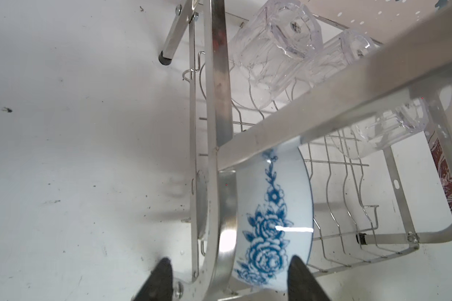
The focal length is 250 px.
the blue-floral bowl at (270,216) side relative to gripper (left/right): Right
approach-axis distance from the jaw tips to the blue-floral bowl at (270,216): 5.0 cm
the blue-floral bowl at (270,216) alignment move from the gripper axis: 2.7 cm to the right; 2.6 cm down
